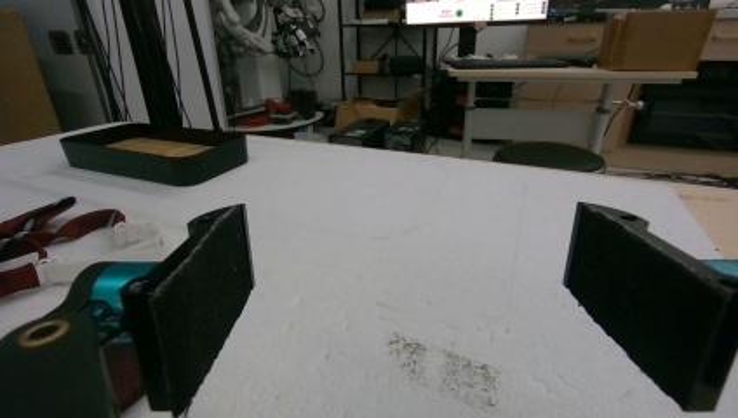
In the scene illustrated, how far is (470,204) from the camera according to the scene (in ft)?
1.06

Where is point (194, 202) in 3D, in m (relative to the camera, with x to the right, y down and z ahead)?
(-0.155, -0.005, 0.332)

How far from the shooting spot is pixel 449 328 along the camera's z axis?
0.19 metres

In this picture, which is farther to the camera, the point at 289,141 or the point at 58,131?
the point at 58,131

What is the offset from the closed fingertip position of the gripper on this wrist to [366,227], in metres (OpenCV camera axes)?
(-0.011, 0.006, 0.176)

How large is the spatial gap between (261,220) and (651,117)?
2531 mm

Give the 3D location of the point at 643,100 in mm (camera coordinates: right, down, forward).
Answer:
(1522, -605, 2080)

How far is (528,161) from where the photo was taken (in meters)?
1.12

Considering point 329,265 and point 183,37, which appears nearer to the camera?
point 329,265

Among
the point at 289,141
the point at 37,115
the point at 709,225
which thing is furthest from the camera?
the point at 37,115

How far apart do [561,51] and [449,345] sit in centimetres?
236.9

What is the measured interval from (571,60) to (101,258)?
163.6 centimetres

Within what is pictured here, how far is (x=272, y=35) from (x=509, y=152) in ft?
7.40

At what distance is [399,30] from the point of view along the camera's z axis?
3016 millimetres

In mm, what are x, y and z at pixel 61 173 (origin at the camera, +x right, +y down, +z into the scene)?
(-337, -39, 410)

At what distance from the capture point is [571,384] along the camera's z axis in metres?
0.16

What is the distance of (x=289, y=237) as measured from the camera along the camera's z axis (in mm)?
275

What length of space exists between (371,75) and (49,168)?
279.5cm

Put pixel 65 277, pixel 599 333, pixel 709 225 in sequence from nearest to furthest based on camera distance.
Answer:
pixel 599 333 → pixel 65 277 → pixel 709 225

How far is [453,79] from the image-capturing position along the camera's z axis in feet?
8.69

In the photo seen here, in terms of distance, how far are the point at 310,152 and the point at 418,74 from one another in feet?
8.52

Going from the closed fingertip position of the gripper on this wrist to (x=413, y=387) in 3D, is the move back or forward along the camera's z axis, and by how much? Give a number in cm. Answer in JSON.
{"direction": "forward", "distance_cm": 4.8}

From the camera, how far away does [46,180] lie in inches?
15.29

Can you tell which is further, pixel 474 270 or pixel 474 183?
pixel 474 183

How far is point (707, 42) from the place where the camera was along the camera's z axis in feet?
6.33

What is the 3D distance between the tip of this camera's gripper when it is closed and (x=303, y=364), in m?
0.09

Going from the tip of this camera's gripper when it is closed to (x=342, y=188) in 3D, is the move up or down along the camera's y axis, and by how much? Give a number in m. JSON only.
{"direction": "up", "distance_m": 0.027}
